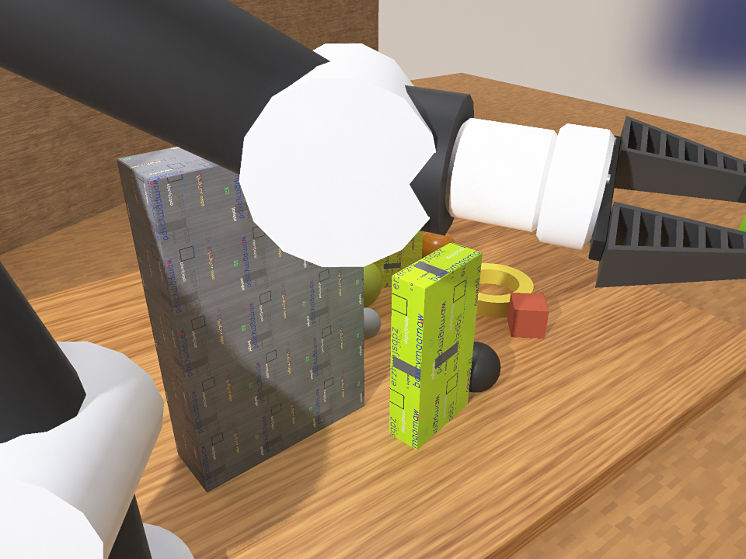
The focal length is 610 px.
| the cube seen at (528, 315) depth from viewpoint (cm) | 76.8 |
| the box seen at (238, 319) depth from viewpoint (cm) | 51.0 |
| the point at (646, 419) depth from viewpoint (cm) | 65.0 |
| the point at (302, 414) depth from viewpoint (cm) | 60.7 |
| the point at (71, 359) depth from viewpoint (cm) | 37.9 |
